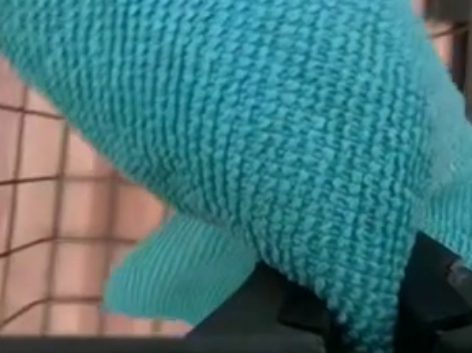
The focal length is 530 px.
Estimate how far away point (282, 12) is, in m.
0.075
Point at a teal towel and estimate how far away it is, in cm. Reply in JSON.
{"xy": [234, 79], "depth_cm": 7.5}
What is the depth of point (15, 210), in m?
0.245
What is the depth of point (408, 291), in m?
0.067
